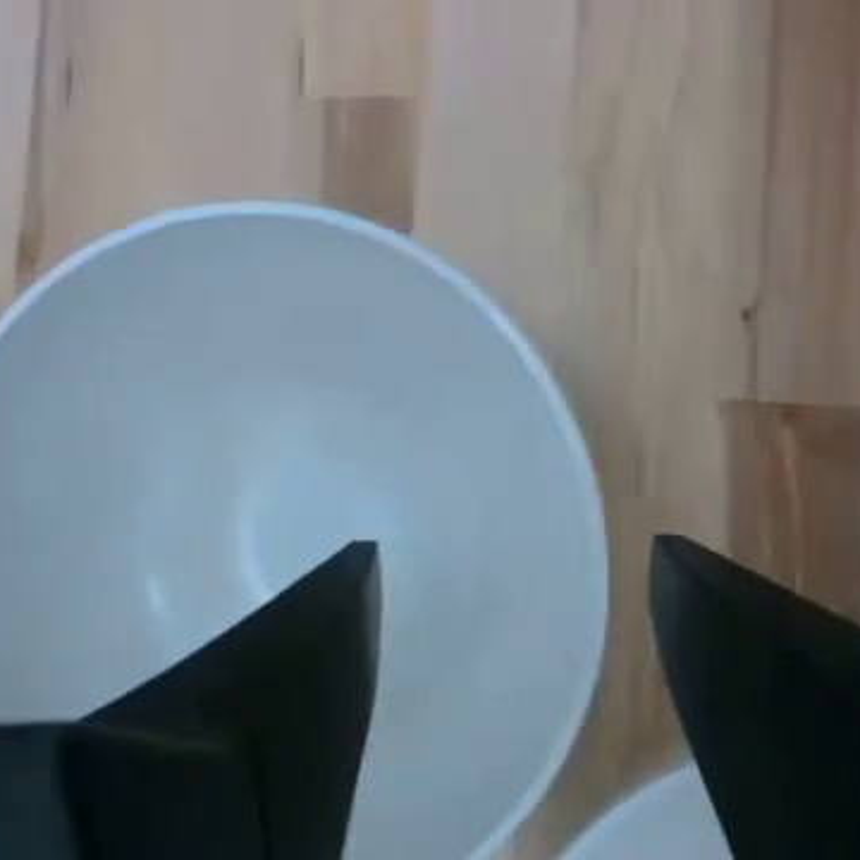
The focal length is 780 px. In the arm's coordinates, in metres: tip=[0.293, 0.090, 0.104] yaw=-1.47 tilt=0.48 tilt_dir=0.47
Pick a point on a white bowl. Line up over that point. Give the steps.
White bowl: at (254, 500)
Where the gripper would land: (537, 553)
Error right in the image ~ -0.082 m
Error up in the image ~ 0.012 m
Image right, in the arm's axes = (cos(yaw), sin(yaw)) = (cos(-1.47), sin(-1.47)) = (0.101, -0.995)
Image up, in the arm's axes = (-sin(yaw), cos(yaw)) = (0.995, 0.101)
Move = error right * image right + error up * image up = -0.082 * (0.101, -0.995) + 0.012 * (0.995, 0.101) = (0.004, 0.083) m
Goal = tip + move = (0.293, 0.090) + (0.004, 0.083) = (0.297, 0.173) m
Distance to move = sqrt(0.004**2 + 0.083**2) = 0.083 m
Already lined up (within 0.02 m)? 0.083 >= 0.02, so no
